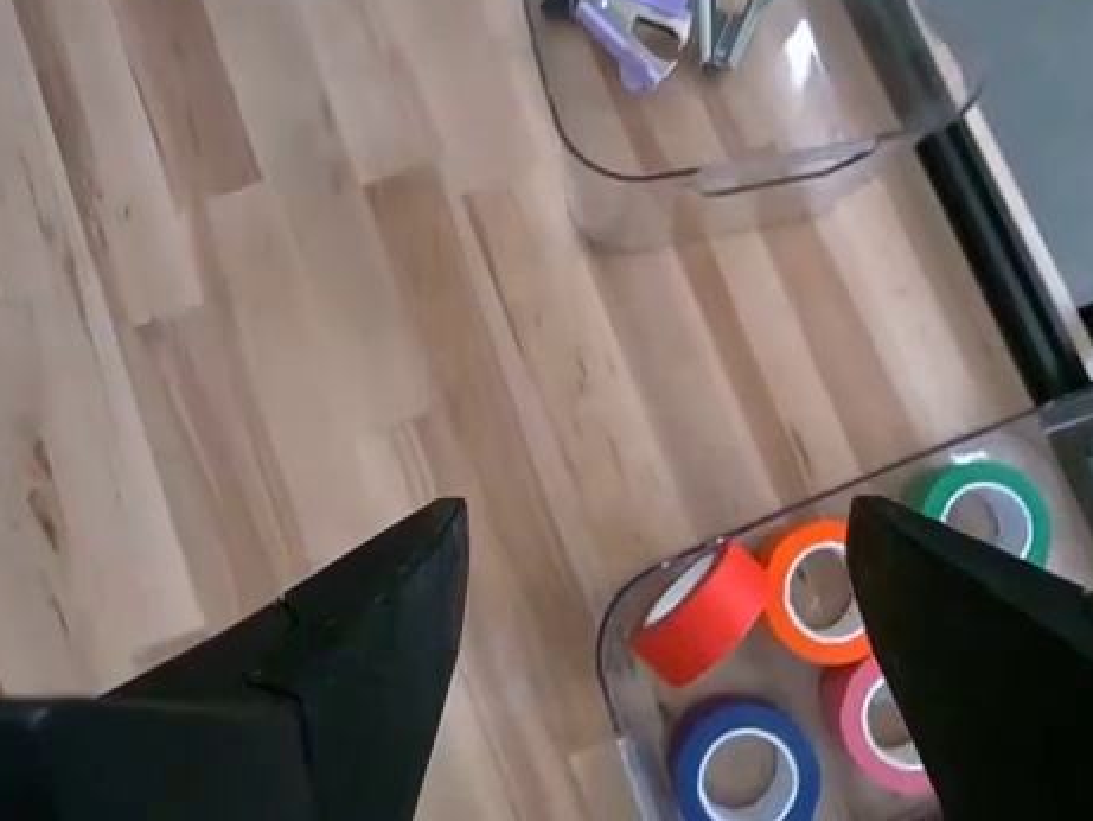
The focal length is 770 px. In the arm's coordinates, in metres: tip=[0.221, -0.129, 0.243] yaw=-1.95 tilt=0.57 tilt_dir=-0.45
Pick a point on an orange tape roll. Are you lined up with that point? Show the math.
Orange tape roll: pixel (702, 618)
Spot straight below the gripper: (596, 546)
Error right in the picture ≈ 0.039 m
Error up in the picture ≈ -0.028 m
Picture right, in the arm's axes = (cos(yaw), sin(yaw)) = (cos(-1.95), sin(-1.95)) = (-0.370, -0.929)
Picture up, in the arm's axes = (-sin(yaw), cos(yaw)) = (0.929, -0.370)
Move = error right × picture right + error up × picture up = 0.039 × (-0.370, -0.929) + (-0.028) × (0.929, -0.370) = (-0.040, -0.026) m
New position = tip + move = (0.221, -0.129) + (-0.040, -0.026) = (0.181, -0.155) m
Length of the move = √((-0.040)² + (-0.026)²) = 0.048 m
Lined up (within 0.02 m)? 0.048 ≥ 0.02, so no
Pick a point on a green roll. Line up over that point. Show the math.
Green roll: pixel (992, 480)
Spot straight below the gripper: (596, 546)
Error right in the picture ≈ 0.179 m
Error up in the picture ≈ 0.028 m
Picture right, in the arm's axes = (cos(yaw), sin(yaw)) = (cos(-1.95), sin(-1.95)) = (-0.370, -0.929)
Picture up, in the arm's axes = (-sin(yaw), cos(yaw)) = (0.929, -0.370)
Move = error right × picture right + error up × picture up = 0.179 × (-0.370, -0.929) + 0.028 × (0.929, -0.370) = (-0.040, -0.177) m
New position = tip + move = (0.221, -0.129) + (-0.040, -0.177) = (0.181, -0.306) m
Length of the move = √((-0.040)² + (-0.177)²) = 0.181 m
Lined up already (within 0.02 m)? 0.181 ≥ 0.02, so no
